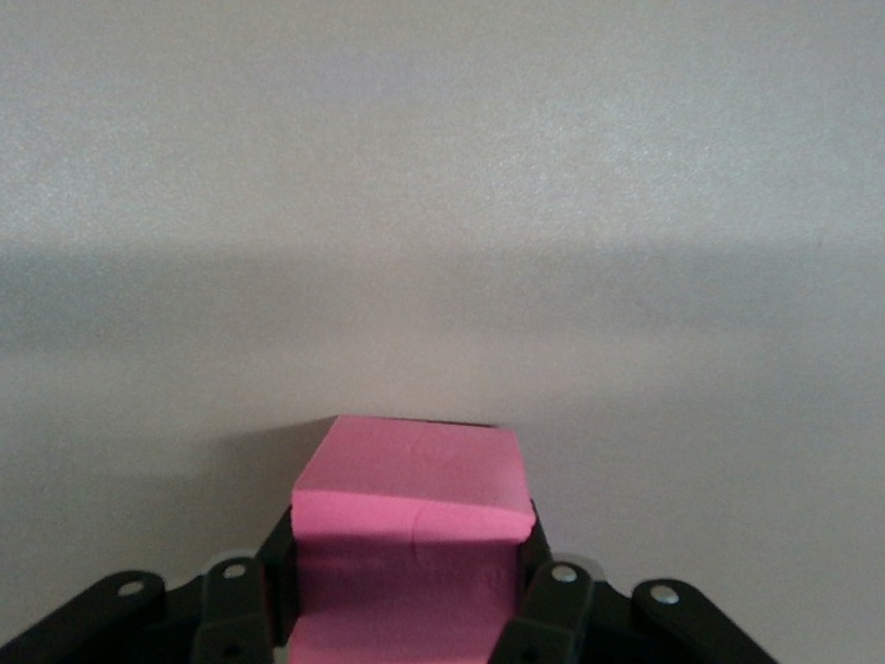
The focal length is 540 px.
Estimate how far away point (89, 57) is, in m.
0.15
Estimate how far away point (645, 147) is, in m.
0.18
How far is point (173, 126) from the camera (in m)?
0.15
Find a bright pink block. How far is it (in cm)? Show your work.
Pixel: (412, 515)
Edges: (297, 539), (521, 542)
Apparent span = √((521 − 297)² + (542 − 539)²) = 224 px
Actual span ≈ 5.4 cm
Distance from the camera = focal length × actual span ÷ apparent span = 540 × 5.4 ÷ 224 = 13.0 cm
